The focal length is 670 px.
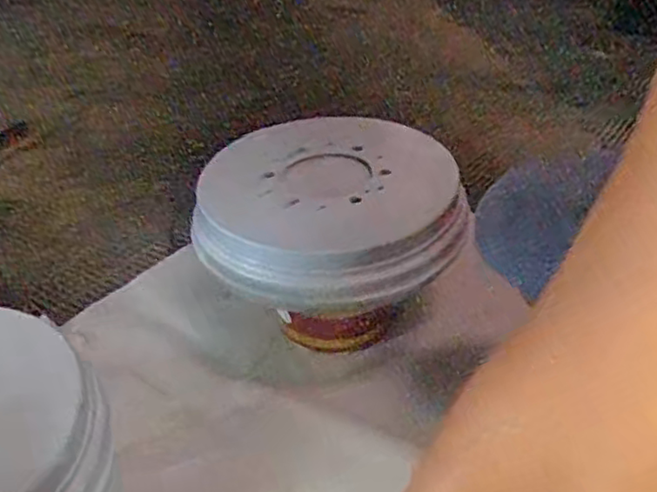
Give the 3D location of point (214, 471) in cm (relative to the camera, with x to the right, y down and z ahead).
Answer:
(-11.5, 22.8, 67.6)

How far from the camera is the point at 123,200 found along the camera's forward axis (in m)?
0.96

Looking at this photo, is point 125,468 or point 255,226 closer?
point 125,468

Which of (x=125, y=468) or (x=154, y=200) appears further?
(x=154, y=200)

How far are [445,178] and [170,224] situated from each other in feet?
1.44

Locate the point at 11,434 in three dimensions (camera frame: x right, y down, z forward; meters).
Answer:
(-0.242, 0.144, 0.514)

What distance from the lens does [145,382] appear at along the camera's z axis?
2.536ft

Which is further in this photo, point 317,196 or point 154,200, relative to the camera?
point 154,200

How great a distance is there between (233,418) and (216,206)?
0.23 meters

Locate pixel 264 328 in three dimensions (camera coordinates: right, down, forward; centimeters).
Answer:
(-8.3, 10.6, 86.5)

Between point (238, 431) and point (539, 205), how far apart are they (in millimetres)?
387

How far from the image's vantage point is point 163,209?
99.8 centimetres

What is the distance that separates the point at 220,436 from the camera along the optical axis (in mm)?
710

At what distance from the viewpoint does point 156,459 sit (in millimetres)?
680

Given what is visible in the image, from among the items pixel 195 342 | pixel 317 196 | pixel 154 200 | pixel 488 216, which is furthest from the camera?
pixel 154 200

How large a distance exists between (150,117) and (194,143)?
0.09 meters

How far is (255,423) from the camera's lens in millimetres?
715

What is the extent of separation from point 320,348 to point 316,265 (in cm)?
17.8

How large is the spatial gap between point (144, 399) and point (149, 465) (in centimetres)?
9.0

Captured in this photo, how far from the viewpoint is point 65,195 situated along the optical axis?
0.93 meters

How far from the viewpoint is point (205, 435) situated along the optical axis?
710mm

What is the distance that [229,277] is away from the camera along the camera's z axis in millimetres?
709

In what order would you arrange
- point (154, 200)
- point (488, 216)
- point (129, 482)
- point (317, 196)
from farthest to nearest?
point (154, 200) → point (317, 196) → point (129, 482) → point (488, 216)
